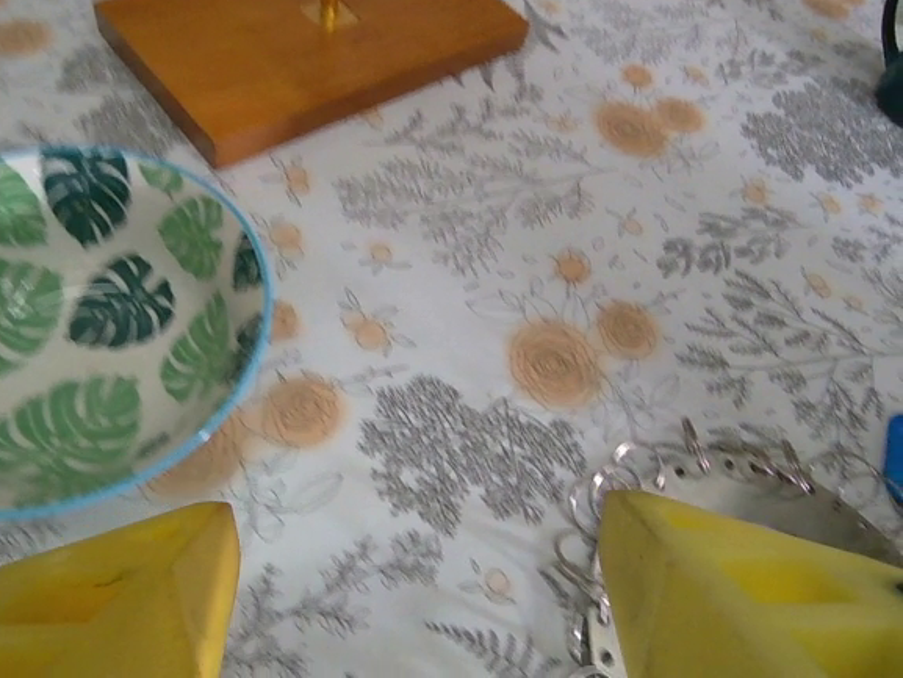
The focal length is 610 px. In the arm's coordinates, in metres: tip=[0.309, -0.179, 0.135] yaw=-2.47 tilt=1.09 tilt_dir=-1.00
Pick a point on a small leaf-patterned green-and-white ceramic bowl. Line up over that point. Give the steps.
Small leaf-patterned green-and-white ceramic bowl: pixel (86, 295)
Spot straight below the gripper: (348, 636)
Error right in the picture ≈ -0.102 m
Error up in the picture ≈ 0.106 m
Picture right, in the arm's axes = (cos(yaw), sin(yaw)) = (cos(-2.47), sin(-2.47)) = (-0.783, -0.622)
Picture up, in the arm's axes = (-sin(yaw), cos(yaw)) = (0.622, -0.783)
Move = error right × picture right + error up × picture up = -0.102 × (-0.783, -0.622) + 0.106 × (0.622, -0.783) = (0.146, -0.020) m
Goal = tip + move = (0.309, -0.179) + (0.146, -0.020) = (0.455, -0.199) m
Length of the move = √(0.146² + (-0.020)²) = 0.147 m
Lined up before the move (within 0.02 m)? 0.147 ≥ 0.02, so no
